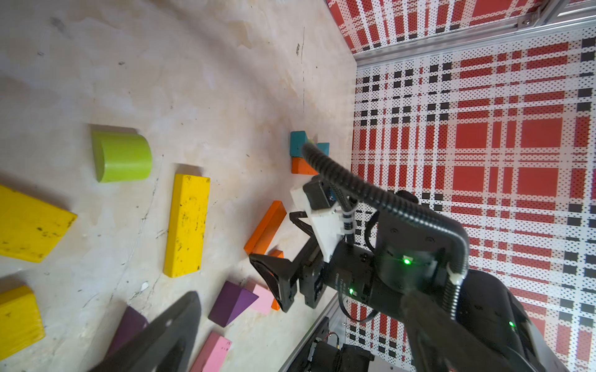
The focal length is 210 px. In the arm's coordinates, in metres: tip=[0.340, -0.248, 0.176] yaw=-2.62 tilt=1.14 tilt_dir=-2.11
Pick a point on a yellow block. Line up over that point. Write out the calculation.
Yellow block: pixel (191, 186)
Where the gripper would land: (129, 250)
Gap right in the picture ≈ 0.043 m
Gap up in the picture ≈ 0.048 m
Picture right, in the arm's axes = (cos(yaw), sin(yaw)) = (cos(-2.62), sin(-2.62)) = (-0.867, -0.498)
Picture up, in the arm's axes = (-sin(yaw), cos(yaw)) = (0.498, -0.867)
Move = gap right × picture right + gap up × picture up = 0.043 × (-0.867, -0.498) + 0.048 × (0.498, -0.867) = (-0.013, -0.063) m
Goal = tip + move = (0.340, -0.248) + (-0.013, -0.063) = (0.327, -0.311) m
Distance to move = √((-0.013)² + (-0.063)²) = 0.064 m
Lined up to begin with (within 0.02 m)? 0.064 ≥ 0.02, so no
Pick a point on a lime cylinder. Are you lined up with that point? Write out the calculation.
Lime cylinder: pixel (121, 150)
Where the gripper would land: (129, 250)
Gap right in the picture ≈ -0.013 m
Gap up in the picture ≈ 0.073 m
Picture right, in the arm's axes = (cos(yaw), sin(yaw)) = (cos(-2.62), sin(-2.62)) = (-0.867, -0.498)
Picture up, in the arm's axes = (-sin(yaw), cos(yaw)) = (0.498, -0.867)
Move = gap right × picture right + gap up × picture up = -0.013 × (-0.867, -0.498) + 0.073 × (0.498, -0.867) = (0.048, -0.057) m
Goal = tip + move = (0.340, -0.248) + (0.048, -0.057) = (0.388, -0.305) m
Distance to move = √(0.048² + (-0.057)²) = 0.075 m
Lined up (within 0.02 m)? 0.075 ≥ 0.02, so no
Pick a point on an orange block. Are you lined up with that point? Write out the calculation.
Orange block: pixel (257, 244)
Where the gripper would land: (129, 250)
Gap right in the picture ≈ 0.143 m
Gap up in the picture ≈ -0.029 m, after correcting for the viewing angle (in raw pixels, the point is above the landing spot)
Picture right, in the arm's axes = (cos(yaw), sin(yaw)) = (cos(-2.62), sin(-2.62)) = (-0.867, -0.498)
Picture up, in the arm's axes = (-sin(yaw), cos(yaw)) = (0.498, -0.867)
Move = gap right × picture right + gap up × picture up = 0.143 × (-0.867, -0.498) + (-0.029) × (0.498, -0.867) = (-0.138, -0.046) m
Goal = tip + move = (0.340, -0.248) + (-0.138, -0.046) = (0.202, -0.294) m
Distance to move = √((-0.138)² + (-0.046)²) = 0.145 m
Lined up (within 0.02 m)? 0.145 ≥ 0.02, so no
